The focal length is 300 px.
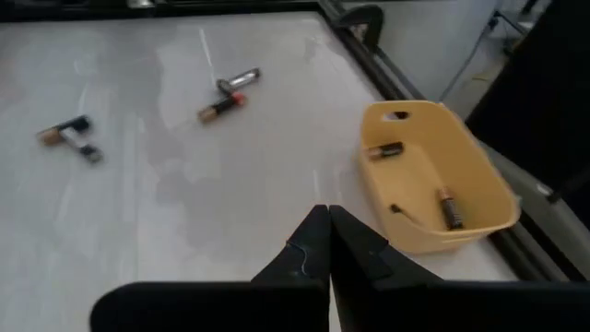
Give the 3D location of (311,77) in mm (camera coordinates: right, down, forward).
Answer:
(19, -130, 437)

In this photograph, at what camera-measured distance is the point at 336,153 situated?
0.346 m

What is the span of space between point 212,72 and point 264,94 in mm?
87

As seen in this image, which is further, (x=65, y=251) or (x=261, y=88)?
(x=261, y=88)

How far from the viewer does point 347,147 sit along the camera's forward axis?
13.95 inches

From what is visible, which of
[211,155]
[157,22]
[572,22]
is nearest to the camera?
[211,155]

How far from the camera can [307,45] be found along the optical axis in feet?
1.623

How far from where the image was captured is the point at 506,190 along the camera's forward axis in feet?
0.831

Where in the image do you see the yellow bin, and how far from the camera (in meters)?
[433,175], 0.332 meters

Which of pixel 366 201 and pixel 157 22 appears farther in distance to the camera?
pixel 157 22

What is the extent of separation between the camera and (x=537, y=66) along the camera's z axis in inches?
47.14

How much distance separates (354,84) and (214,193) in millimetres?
262

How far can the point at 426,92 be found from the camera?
1.835 meters

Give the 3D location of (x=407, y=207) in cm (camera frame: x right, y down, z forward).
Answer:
(11.2, 4.1, 30.6)

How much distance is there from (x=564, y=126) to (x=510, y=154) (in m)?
0.261

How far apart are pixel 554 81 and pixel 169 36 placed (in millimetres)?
1410

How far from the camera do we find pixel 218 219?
0.915ft

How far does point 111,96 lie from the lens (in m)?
0.371
